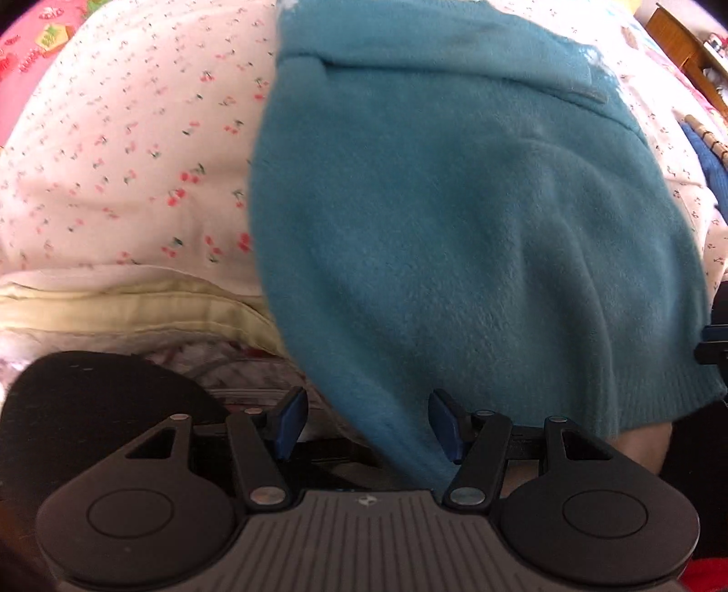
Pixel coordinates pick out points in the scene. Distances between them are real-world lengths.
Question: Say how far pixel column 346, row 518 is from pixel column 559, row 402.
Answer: 16.2 centimeters.

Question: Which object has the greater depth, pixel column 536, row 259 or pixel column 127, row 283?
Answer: Pixel column 536, row 259.

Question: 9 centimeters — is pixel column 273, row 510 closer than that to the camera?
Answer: Yep.

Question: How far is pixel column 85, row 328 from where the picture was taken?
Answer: 14.9 centimeters.

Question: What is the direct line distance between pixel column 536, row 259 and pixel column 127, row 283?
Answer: 23.8 centimeters.

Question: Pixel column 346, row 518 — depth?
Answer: 5.4 centimeters.

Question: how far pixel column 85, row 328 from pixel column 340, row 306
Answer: 15.4 centimeters.

